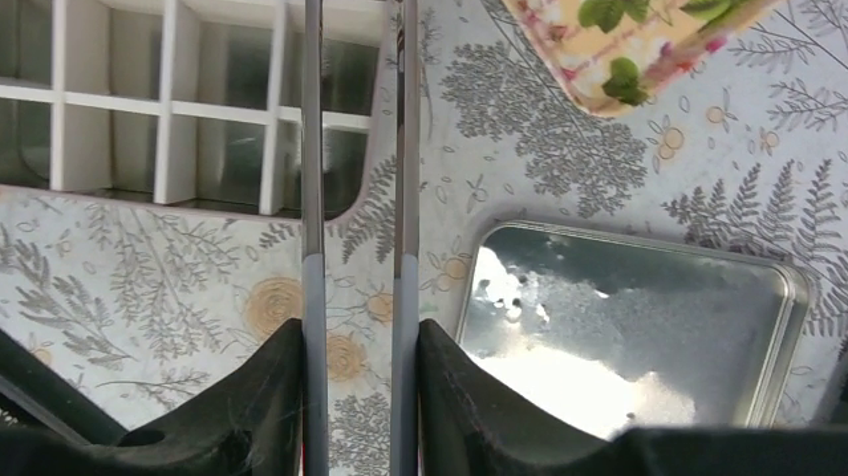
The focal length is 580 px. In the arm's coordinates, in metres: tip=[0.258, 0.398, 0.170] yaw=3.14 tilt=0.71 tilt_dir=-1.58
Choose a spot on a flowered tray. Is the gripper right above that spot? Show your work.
Flowered tray: at (625, 1)
Where the gripper would land: (363, 244)
Error right in the image ≈ 0.132 m
Error up in the image ≈ 0.121 m
Image right, in the arm's axes = (cos(yaw), sin(yaw)) = (cos(3.14), sin(3.14)) = (-1.000, 0.002)
Image up, in the arm's axes = (-sin(yaw), cos(yaw)) = (-0.002, -1.000)
Move = error right × image right + error up × image up = 0.132 × (-1.000, 0.002) + 0.121 × (-0.002, -1.000) = (-0.132, -0.121) m
New position = tip + move = (0.258, 0.398) + (-0.132, -0.121) = (0.126, 0.277) m
Distance to move = √((-0.132)² + (-0.121)²) = 0.179 m
Lined up (within 0.02 m)? 0.179 ≥ 0.02, so no
